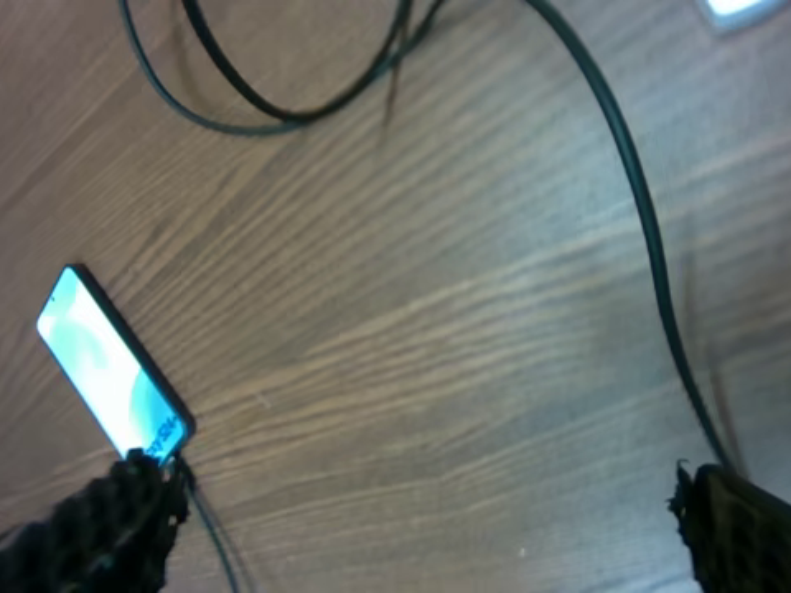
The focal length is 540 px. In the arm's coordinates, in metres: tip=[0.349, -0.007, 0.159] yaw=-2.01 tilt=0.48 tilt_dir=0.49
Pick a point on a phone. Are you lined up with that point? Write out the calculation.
Phone: pixel (121, 384)
Going straight down, the gripper lands at: (582, 322)
Error right in the image ≈ -0.316 m
Error up in the image ≈ -0.071 m
Image right, in the arm's axes = (cos(yaw), sin(yaw)) = (cos(-2.01), sin(-2.01)) = (-0.425, -0.905)
Image up, in the arm's axes = (-sin(yaw), cos(yaw)) = (0.905, -0.425)
Move = error right × image right + error up × image up = -0.316 × (-0.425, -0.905) + (-0.071) × (0.905, -0.425) = (0.070, 0.316) m
Target = tip + move = (0.349, -0.007) + (0.070, 0.316) = (0.419, 0.309) m
Length of the move = √(0.070² + 0.316²) = 0.324 m
Lined up (within 0.02 m)? 0.324 ≥ 0.02, so no
